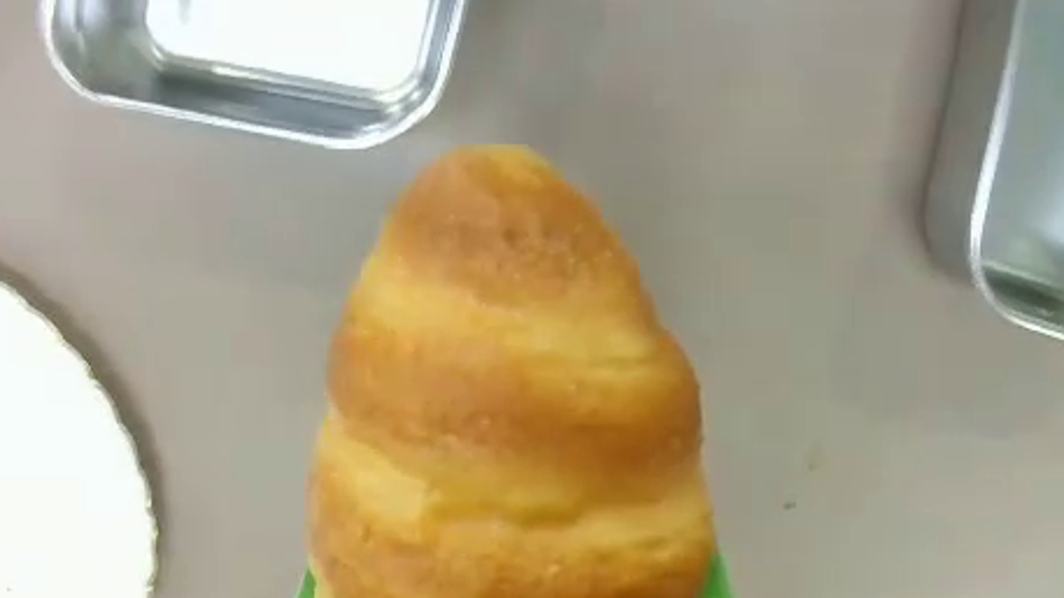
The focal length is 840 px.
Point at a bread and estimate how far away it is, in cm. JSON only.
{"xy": [513, 510], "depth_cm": 9.8}
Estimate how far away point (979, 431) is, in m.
0.324
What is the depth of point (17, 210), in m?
0.289
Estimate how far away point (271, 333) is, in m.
0.308
